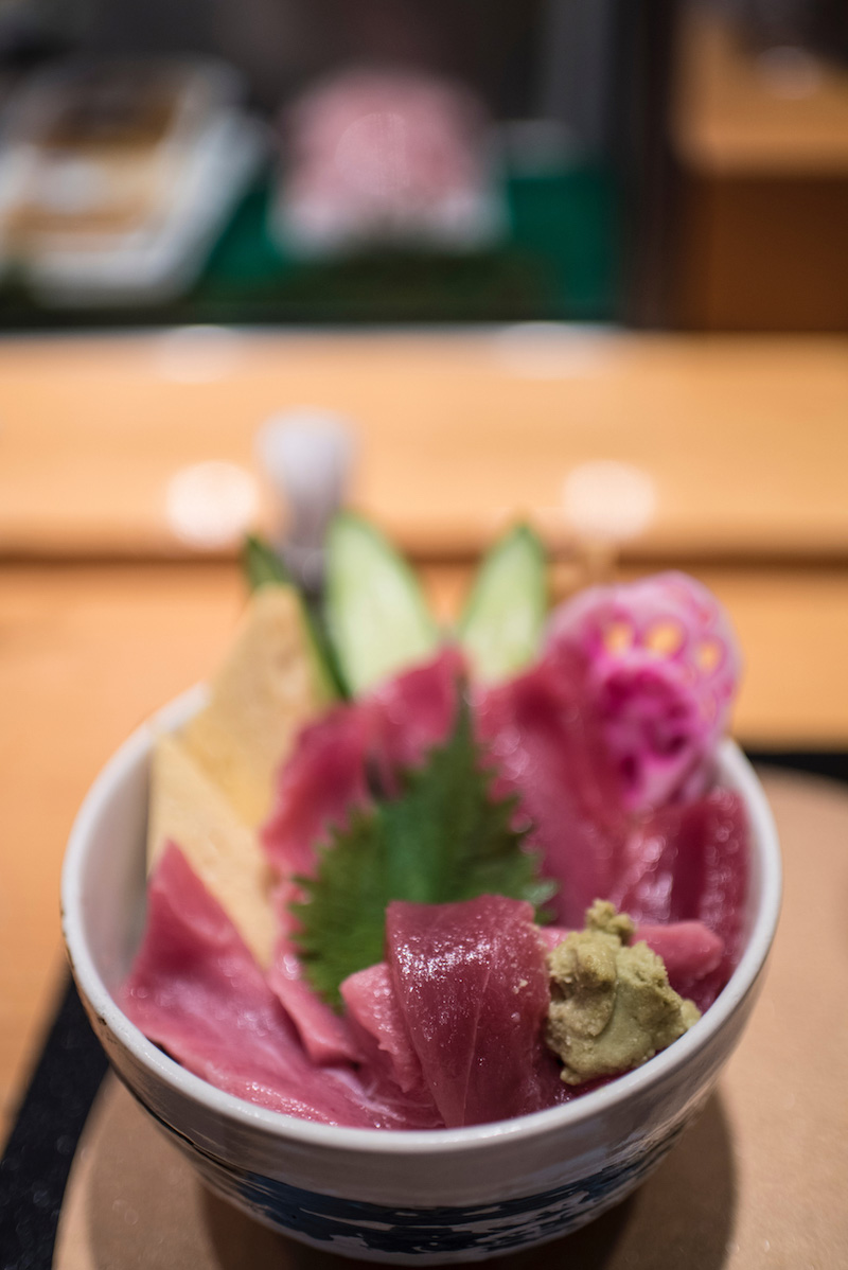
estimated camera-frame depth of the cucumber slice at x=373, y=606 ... 38.9 cm
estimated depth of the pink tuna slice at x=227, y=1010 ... 29.9 cm
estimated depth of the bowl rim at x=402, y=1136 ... 25.4 cm
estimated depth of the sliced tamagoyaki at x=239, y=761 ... 33.9 cm
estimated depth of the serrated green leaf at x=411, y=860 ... 31.8 cm
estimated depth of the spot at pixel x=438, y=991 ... 27.4 cm
